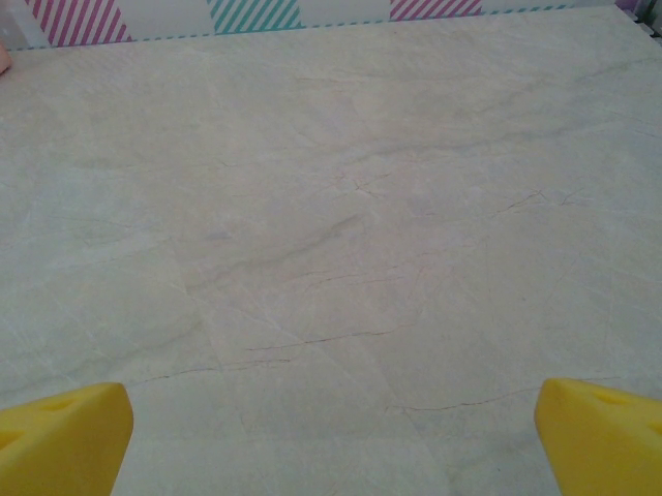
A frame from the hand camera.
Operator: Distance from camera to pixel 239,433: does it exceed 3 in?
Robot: Yes
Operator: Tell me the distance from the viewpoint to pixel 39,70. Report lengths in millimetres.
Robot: 355 mm
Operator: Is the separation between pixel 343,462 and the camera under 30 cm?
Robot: Yes
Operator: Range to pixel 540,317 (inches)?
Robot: 6.9 in
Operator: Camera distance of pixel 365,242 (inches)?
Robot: 8.2 in
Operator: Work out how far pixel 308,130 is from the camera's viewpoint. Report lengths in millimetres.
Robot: 272 mm
